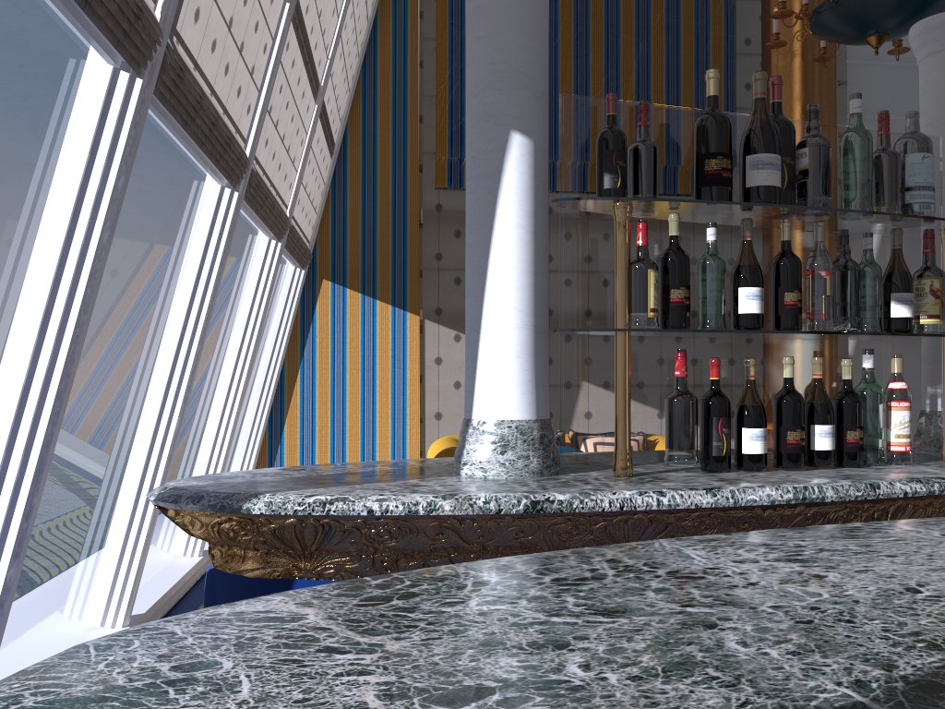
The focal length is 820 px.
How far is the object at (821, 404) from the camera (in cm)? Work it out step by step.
Edges: (820, 356), (819, 467)
True size: about 24.7 cm
Size in the image = sqrt((820 - 819)^2 + (467 - 356)^2) = 111 px
Depth = focal length * true size / size in the image = 820 * 24.7 / 111 = 182.5 cm
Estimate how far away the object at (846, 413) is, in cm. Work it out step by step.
Edges: (845, 358), (850, 467)
True size: about 24.6 cm
Size in the image = sqrt((850 - 845)^2 + (467 - 358)^2) = 109 px
Depth = focal length * true size / size in the image = 820 * 24.6 / 109 = 185.1 cm
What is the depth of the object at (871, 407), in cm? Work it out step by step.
Edges: (864, 349), (878, 463)
True size: about 26.6 cm
Size in the image = sqrt((878 - 864)^2 + (463 - 349)^2) = 115 px
Depth = focal length * true size / size in the image = 820 * 26.6 / 115 = 189.7 cm
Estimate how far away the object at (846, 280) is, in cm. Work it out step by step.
Edges: (846, 229), (846, 331)
True size: about 22.8 cm
Size in the image = 331 - 229 = 102 px
Depth = focal length * true size / size in the image = 820 * 22.8 / 102 = 183.3 cm
